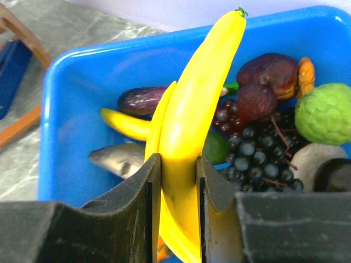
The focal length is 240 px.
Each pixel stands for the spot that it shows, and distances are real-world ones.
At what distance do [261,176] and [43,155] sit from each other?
0.250 metres

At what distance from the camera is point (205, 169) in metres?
0.111

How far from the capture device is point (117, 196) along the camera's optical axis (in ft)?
0.275

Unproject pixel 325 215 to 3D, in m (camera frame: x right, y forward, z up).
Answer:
(0.020, 0.031, -0.011)

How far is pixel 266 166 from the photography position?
274 mm

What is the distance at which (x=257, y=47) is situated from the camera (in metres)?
0.317

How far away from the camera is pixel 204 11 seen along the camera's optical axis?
1.262ft

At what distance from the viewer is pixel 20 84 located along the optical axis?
1.520 ft

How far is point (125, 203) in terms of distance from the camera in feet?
0.248

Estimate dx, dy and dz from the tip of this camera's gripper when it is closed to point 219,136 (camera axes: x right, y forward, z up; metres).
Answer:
(0.060, 0.187, 0.011)

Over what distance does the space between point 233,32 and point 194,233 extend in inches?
4.82

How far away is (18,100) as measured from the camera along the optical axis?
453 millimetres

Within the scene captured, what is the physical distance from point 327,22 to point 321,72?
67mm

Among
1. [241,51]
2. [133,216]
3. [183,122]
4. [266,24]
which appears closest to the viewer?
[133,216]

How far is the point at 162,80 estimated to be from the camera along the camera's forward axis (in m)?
0.365

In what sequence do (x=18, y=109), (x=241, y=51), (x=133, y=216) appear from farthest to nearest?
(x=18, y=109) > (x=241, y=51) > (x=133, y=216)

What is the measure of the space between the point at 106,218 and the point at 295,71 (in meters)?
0.320

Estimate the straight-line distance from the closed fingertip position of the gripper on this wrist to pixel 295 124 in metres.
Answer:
0.188

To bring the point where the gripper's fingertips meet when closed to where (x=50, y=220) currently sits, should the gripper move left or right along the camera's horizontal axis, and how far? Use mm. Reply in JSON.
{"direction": "left", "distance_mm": 22}

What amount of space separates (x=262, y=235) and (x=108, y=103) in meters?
0.384

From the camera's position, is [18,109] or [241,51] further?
[18,109]

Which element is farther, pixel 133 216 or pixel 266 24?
pixel 266 24

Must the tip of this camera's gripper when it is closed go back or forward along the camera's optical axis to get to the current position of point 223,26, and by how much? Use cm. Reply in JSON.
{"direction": "back", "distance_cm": 2.1}

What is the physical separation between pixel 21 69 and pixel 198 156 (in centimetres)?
44.6

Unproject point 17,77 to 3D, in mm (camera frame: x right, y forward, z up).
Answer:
(-283, 442, 97)

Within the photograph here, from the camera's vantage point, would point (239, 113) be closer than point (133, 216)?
No

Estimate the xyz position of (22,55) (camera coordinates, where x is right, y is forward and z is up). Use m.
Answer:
(-0.277, 0.446, 0.139)
